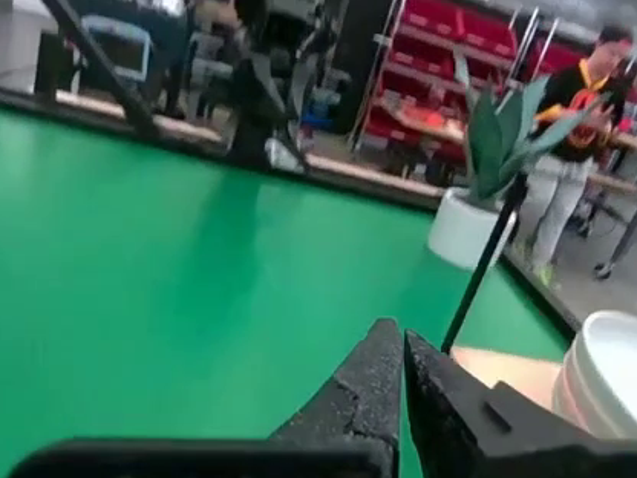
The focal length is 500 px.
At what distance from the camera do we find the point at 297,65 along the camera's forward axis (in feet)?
1.765

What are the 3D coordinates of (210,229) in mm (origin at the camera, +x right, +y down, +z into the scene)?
(-111, -10, 519)

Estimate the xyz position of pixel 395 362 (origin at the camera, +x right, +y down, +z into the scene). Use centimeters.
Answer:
(1.3, 2.1, 8.2)

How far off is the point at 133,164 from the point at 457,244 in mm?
411

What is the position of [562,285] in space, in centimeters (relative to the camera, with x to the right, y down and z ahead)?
(152.8, 29.2, 299.5)

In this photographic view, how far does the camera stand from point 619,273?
3.523 metres

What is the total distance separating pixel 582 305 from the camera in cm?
279.9

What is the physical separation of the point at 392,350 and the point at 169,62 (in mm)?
2820

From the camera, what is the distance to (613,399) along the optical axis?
21.1 cm

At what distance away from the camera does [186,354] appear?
336mm

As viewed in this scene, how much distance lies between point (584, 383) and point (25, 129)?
0.669 m

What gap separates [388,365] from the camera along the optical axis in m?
0.080

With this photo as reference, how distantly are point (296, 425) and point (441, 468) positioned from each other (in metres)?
0.027

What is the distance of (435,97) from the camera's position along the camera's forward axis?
10.964 ft

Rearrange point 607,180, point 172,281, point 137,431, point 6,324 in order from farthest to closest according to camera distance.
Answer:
point 607,180
point 172,281
point 6,324
point 137,431

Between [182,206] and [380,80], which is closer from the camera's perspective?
[182,206]

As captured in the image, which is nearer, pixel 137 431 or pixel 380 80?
pixel 137 431

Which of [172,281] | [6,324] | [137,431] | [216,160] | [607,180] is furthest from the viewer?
[607,180]

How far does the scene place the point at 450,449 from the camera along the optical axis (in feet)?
0.222

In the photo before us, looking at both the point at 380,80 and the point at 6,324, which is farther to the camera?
the point at 380,80

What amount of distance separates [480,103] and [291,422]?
0.564 metres

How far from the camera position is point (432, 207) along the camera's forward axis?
0.781m

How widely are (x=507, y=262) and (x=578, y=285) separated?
2819 mm
